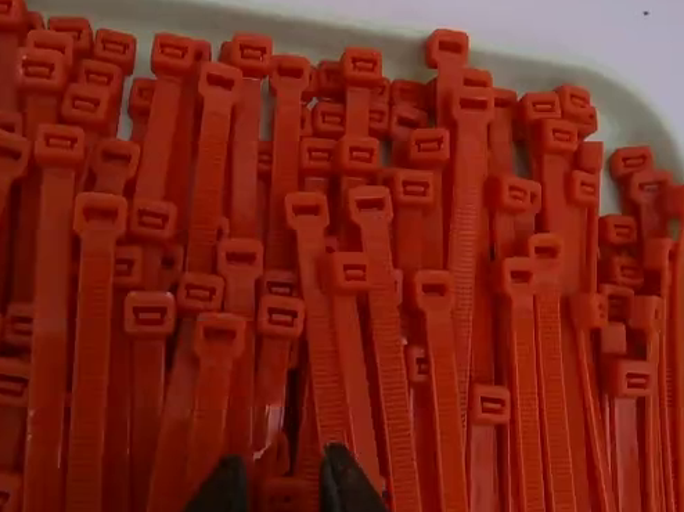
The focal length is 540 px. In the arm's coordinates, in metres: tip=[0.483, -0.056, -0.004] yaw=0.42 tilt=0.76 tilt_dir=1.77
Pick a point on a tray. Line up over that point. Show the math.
Tray: pixel (143, 13)
Where the gripper would land: (280, 476)
Error right in the picture ≈ -0.031 m
Error up in the picture ≈ 0.100 m
Picture right, in the arm's axes = (cos(yaw), sin(yaw)) = (cos(0.42), sin(0.42)) = (0.913, 0.408)
Picture up, in the arm's axes = (-sin(yaw), cos(yaw)) = (-0.408, 0.913)
Move = error right × picture right + error up × picture up = -0.031 × (0.913, 0.408) + 0.100 × (-0.408, 0.913) = (-0.069, 0.079) m
Target = tip + move = (0.483, -0.056) + (-0.069, 0.079) = (0.414, 0.023) m
Length of the move = √((-0.069)² + 0.079²) = 0.105 m
Lined up before moving (within 0.02 m)? 0.105 ≥ 0.02, so no
